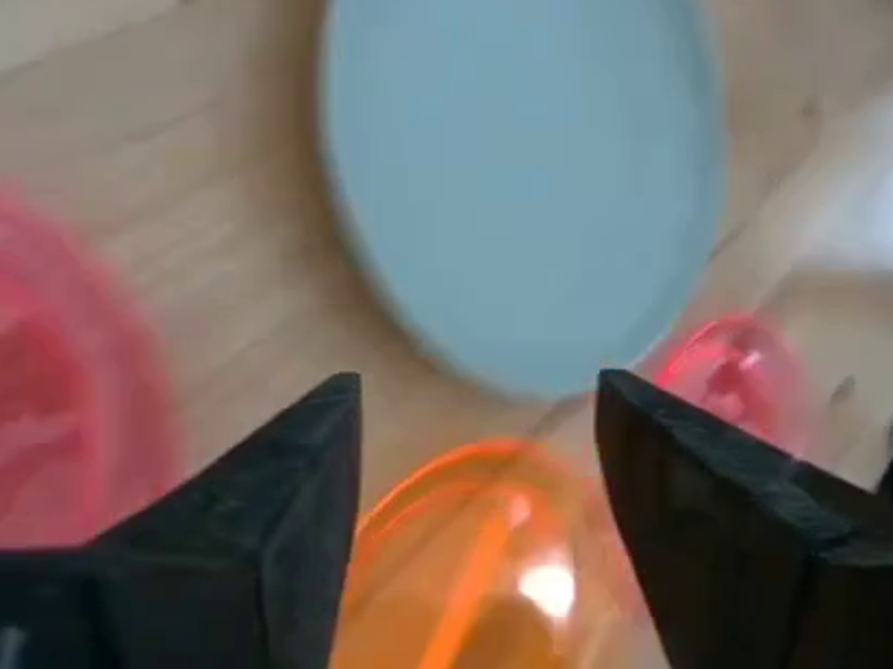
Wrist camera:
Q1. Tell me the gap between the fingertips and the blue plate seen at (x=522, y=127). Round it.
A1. around 7 in

